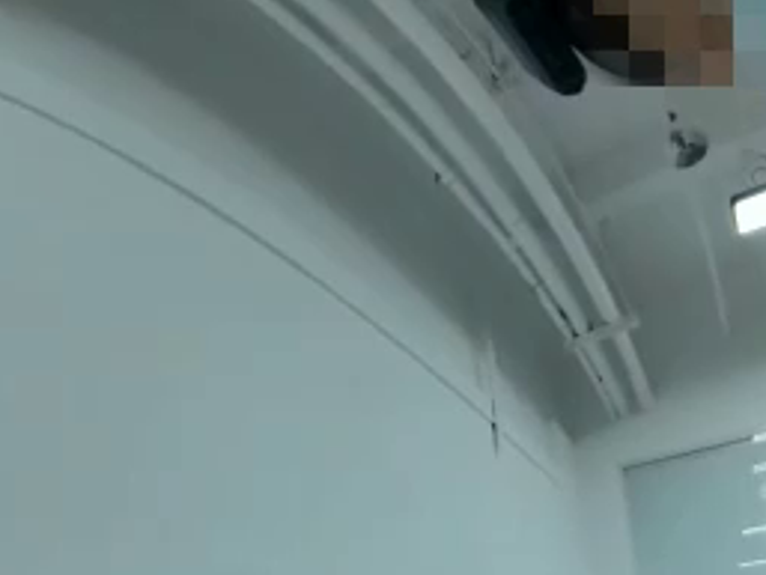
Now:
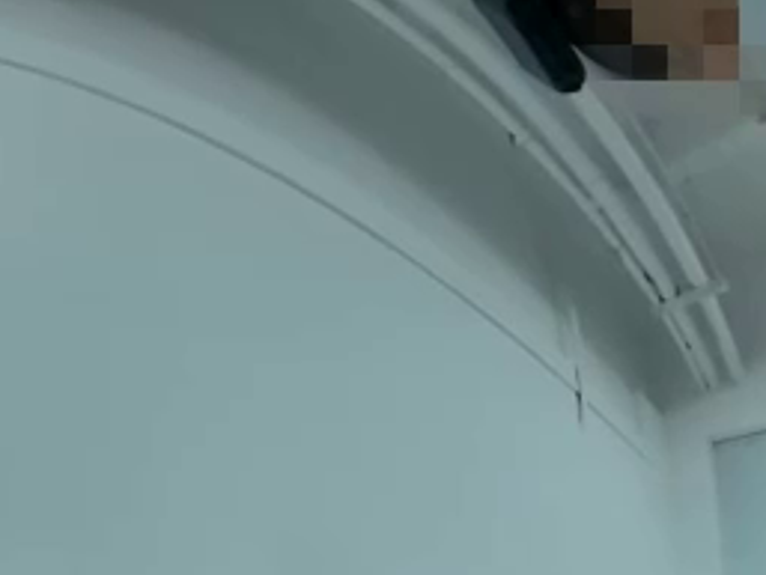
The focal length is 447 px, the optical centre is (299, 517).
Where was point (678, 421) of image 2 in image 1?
[588, 448]
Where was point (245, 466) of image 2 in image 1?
[159, 498]
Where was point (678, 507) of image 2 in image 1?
[590, 531]
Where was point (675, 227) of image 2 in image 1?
[589, 267]
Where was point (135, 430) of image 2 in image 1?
[44, 460]
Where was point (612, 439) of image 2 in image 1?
[526, 467]
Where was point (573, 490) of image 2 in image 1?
[489, 517]
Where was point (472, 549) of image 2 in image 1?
out of view
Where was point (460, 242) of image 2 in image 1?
[382, 277]
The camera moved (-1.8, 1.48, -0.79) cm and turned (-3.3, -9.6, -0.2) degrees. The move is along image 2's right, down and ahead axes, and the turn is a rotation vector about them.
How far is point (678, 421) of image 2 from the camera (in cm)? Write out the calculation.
Match in image 1: (588, 448)
Lens distortion: too large to triangulate
Estimated depth ≈ 230.4 cm
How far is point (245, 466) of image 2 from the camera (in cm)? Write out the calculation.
Match in image 1: (159, 498)
Lens distortion: small
Corrected for the turn = (159, 498) rotated by (3.3, 9.6, 0.2) degrees = (238, 473)
Disparity in x = 238 − 245 = -7 px, too small to triangulate
Estimated depth ≈ 83.2 cm
